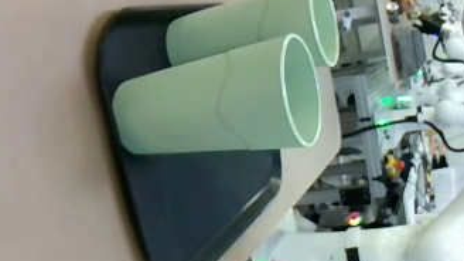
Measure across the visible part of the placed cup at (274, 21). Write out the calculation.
Real span ≈ 16.5 cm
Edges: (173, 21), (335, 21)
Span in pixels = 335 − 173 = 162 px
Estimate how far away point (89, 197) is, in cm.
37.8
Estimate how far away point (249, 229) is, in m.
0.625
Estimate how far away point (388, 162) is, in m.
2.358
